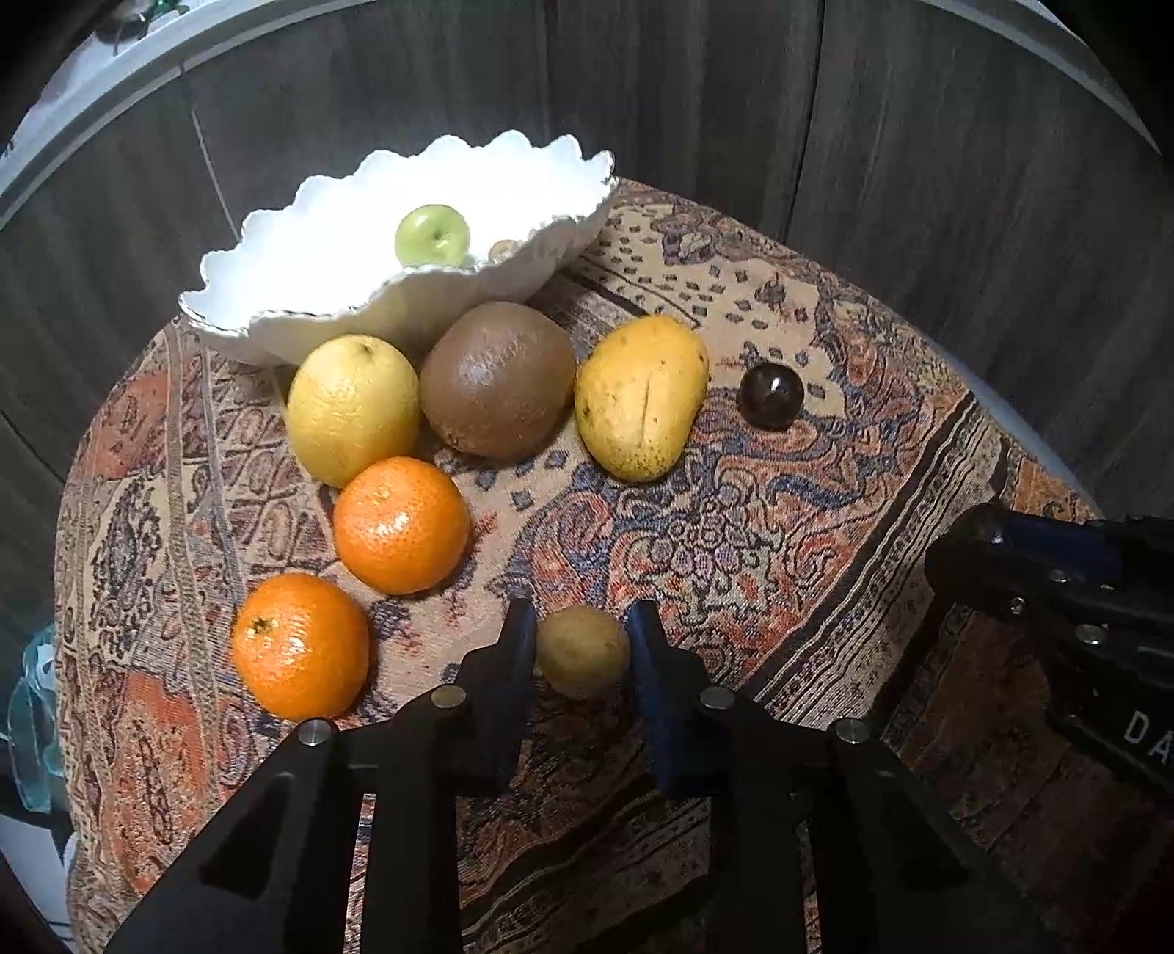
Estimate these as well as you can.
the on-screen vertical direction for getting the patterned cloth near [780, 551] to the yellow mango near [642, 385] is up
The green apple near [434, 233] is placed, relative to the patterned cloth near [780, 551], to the left in this shot.
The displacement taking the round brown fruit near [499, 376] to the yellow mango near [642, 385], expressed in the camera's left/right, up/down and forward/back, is 5.0 cm to the right, 0.2 cm down and 0.6 cm forward.
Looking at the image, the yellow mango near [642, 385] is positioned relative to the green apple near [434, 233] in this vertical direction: down.
